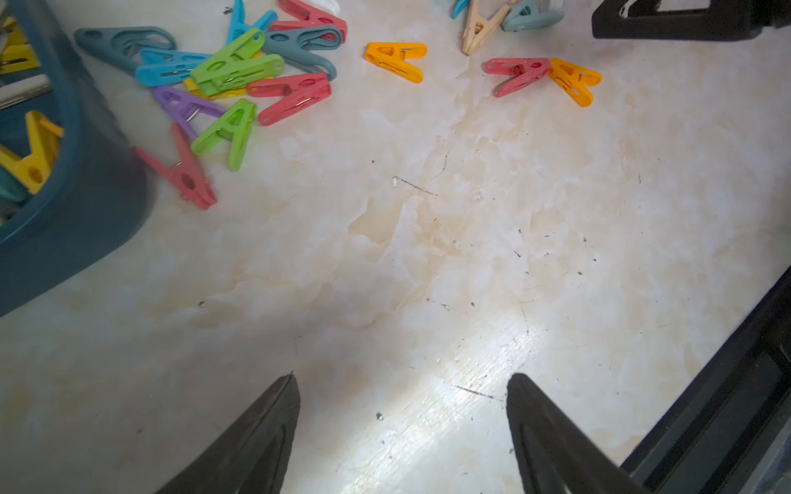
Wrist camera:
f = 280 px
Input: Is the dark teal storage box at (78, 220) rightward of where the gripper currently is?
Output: No
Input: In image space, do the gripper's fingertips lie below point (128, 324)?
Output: Yes
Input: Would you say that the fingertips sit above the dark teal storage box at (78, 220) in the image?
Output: No
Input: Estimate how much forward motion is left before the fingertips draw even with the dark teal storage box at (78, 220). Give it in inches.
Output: ~2 in
